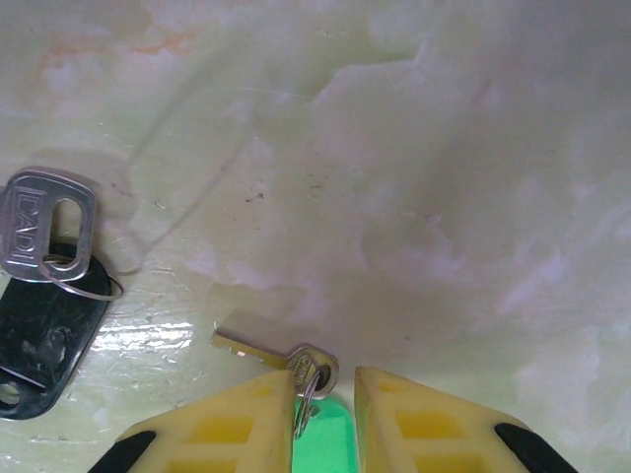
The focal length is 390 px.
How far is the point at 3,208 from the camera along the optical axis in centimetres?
8.5

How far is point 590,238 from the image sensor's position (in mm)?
107

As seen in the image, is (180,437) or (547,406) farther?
(547,406)

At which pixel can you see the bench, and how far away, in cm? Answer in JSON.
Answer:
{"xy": [445, 148], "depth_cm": 9.6}

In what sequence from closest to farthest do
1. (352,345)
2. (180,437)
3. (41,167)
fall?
(180,437) < (41,167) < (352,345)

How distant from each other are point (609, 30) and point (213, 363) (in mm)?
131

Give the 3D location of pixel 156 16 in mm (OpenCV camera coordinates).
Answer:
(-35, -47, 81)

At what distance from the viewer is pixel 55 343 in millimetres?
93

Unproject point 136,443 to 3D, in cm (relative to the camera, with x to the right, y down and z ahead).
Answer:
(-2.9, 3.3, 6.1)

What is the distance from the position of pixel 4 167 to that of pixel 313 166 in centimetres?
6.9

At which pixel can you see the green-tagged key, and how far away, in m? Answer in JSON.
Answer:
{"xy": [274, 353], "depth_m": 0.104}

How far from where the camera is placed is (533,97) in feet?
0.313

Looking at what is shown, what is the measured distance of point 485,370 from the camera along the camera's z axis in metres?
0.113

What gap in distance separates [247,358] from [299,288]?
0.024m

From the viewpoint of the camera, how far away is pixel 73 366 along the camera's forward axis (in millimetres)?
95

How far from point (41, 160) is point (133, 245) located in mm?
27

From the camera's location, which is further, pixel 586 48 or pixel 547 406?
pixel 547 406

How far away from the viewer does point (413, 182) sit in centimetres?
9.7

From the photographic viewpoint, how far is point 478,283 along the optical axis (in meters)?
0.106
